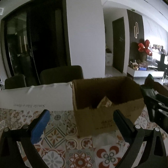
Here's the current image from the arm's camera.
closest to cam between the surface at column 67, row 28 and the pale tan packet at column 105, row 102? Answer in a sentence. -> Weighing the surface at column 67, row 28 against the pale tan packet at column 105, row 102 for camera distance, the nearer is the pale tan packet at column 105, row 102.
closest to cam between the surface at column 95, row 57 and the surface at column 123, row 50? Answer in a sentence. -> Weighing the surface at column 95, row 57 against the surface at column 123, row 50 for camera distance, the nearer is the surface at column 95, row 57.
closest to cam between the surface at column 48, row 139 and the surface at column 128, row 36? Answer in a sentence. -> Weighing the surface at column 48, row 139 against the surface at column 128, row 36 for camera distance, the nearer is the surface at column 48, row 139.
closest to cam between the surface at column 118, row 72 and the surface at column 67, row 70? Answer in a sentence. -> Weighing the surface at column 118, row 72 against the surface at column 67, row 70 for camera distance, the nearer is the surface at column 67, row 70.
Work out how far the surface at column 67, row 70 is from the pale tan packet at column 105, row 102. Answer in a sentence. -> A string stretched from the surface at column 67, row 70 to the pale tan packet at column 105, row 102 would measure 43.2 centimeters.
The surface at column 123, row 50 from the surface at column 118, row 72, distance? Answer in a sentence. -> The direct distance between the surface at column 123, row 50 and the surface at column 118, row 72 works out to 87.3 centimeters.
